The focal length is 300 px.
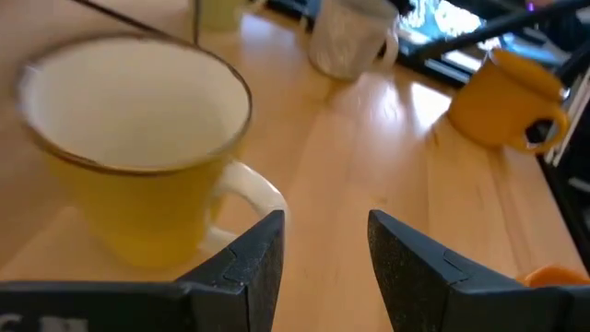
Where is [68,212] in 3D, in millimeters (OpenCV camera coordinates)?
(-160, 30, 206)

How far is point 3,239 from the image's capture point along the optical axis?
18.5cm

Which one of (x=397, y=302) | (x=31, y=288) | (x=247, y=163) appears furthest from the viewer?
(x=247, y=163)

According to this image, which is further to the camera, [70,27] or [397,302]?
[70,27]

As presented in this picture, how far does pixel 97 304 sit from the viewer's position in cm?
3.5

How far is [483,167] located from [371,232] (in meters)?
0.364

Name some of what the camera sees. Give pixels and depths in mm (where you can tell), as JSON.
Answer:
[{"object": "cream mug", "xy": [139, 148]}, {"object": "worktop", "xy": [369, 166], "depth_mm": 326}]

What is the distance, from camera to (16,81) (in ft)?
0.864

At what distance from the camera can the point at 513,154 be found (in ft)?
1.429

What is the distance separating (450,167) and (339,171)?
0.518 feet

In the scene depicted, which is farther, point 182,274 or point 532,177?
point 532,177

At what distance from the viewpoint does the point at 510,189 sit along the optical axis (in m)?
0.376

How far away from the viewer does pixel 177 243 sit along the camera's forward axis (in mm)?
175

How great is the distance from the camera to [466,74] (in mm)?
522

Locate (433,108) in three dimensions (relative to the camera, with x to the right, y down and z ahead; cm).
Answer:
(20.7, -9.2, 45.2)

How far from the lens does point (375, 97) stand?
0.424 meters

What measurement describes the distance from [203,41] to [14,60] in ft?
0.633

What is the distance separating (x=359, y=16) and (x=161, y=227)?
323 millimetres
